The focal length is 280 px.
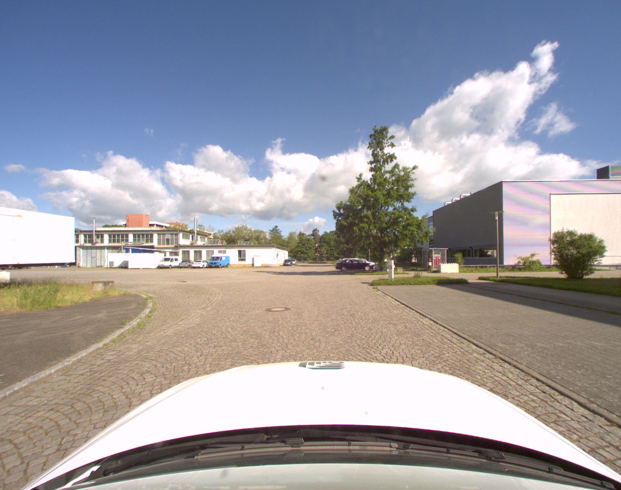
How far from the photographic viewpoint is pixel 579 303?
791cm

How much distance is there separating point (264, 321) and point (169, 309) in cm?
398

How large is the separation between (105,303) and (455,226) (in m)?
37.5

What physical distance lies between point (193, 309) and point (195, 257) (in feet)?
163

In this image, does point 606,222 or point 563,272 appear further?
point 606,222

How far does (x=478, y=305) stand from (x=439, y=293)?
287cm

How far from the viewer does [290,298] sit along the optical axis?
11.1 meters

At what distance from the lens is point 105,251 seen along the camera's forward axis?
185ft

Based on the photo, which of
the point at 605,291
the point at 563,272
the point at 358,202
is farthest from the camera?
the point at 358,202

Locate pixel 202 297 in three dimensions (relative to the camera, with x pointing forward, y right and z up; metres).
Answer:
(12.00, -4.65, -2.25)

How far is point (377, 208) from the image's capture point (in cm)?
2450

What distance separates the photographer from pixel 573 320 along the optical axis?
6.12 m

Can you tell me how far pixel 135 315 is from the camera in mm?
7710

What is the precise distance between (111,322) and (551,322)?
10.2 meters

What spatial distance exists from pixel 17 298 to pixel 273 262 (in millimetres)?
42469

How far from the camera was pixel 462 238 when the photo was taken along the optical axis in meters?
34.4

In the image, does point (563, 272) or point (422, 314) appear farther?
point (563, 272)

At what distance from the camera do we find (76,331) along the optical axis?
600cm

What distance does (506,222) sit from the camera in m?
26.3

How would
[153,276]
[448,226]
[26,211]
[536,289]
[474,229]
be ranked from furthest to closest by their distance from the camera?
[448,226] > [474,229] > [153,276] > [26,211] > [536,289]

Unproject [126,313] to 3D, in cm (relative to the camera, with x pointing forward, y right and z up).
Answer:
(786, -518, -192)

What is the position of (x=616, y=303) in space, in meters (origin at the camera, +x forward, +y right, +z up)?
(7.74, 8.87, -1.69)

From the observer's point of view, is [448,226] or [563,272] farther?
[448,226]
